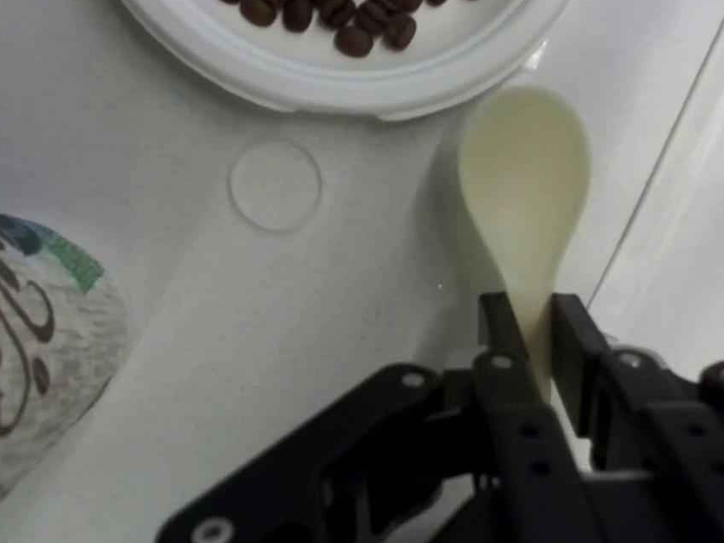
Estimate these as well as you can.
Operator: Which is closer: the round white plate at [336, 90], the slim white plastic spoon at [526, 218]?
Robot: The slim white plastic spoon.
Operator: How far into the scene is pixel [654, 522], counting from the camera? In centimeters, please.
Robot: About 8.4cm.
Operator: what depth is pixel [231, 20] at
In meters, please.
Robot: About 0.186m.
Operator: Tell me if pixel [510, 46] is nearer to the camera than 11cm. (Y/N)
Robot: N.
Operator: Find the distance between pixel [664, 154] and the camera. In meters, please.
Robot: About 0.190m.
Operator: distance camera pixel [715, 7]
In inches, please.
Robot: About 7.3in.
